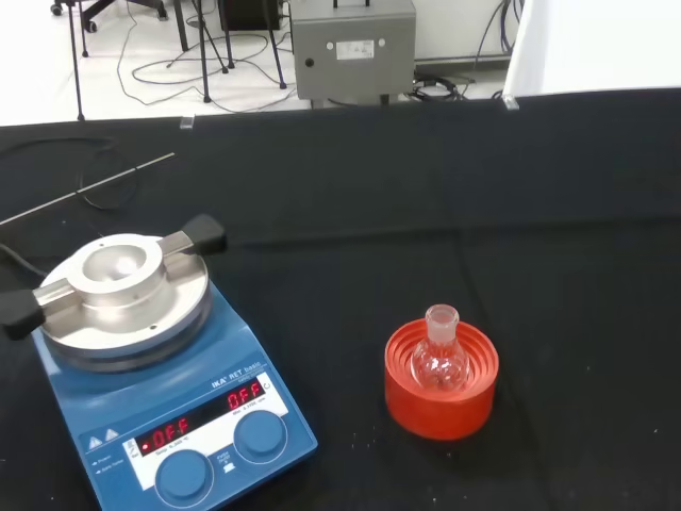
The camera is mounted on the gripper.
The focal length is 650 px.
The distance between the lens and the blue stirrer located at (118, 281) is 52.3 centimeters.
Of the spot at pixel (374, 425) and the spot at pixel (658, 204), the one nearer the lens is the spot at pixel (374, 425).
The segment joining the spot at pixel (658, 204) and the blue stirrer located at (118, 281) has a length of 62.8 centimeters.
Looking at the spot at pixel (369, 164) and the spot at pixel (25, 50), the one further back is the spot at pixel (25, 50).
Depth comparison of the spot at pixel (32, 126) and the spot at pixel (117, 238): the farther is the spot at pixel (32, 126).
